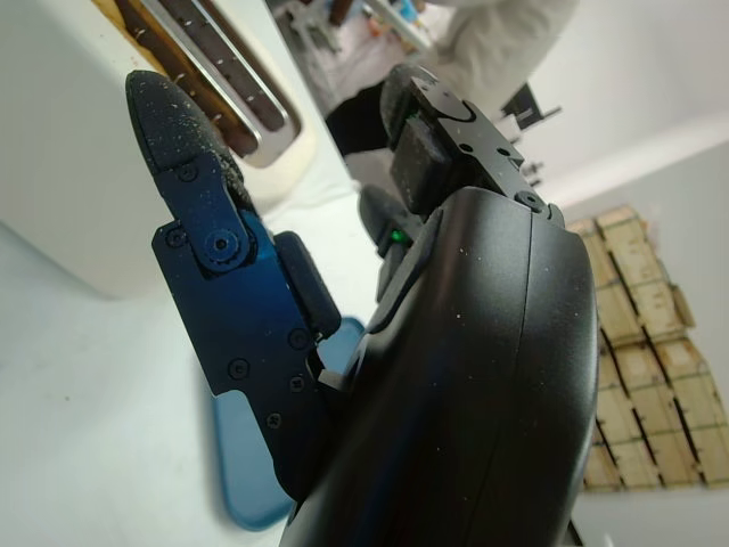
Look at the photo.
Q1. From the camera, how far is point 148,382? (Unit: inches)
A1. Seen from the camera, point 148,382 lies at a depth of 9.4 in.

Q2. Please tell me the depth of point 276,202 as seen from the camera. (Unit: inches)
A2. Looking through the camera, point 276,202 is about 7.4 in away.

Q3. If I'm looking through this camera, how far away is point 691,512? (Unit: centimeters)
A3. The camera sees point 691,512 at a depth of 242.3 cm.

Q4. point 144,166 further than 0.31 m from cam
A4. No

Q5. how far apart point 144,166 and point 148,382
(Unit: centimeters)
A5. Between point 144,166 and point 148,382, the distance is 15.6 cm.

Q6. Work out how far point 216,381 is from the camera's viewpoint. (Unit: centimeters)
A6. The depth of point 216,381 is 7.1 cm.

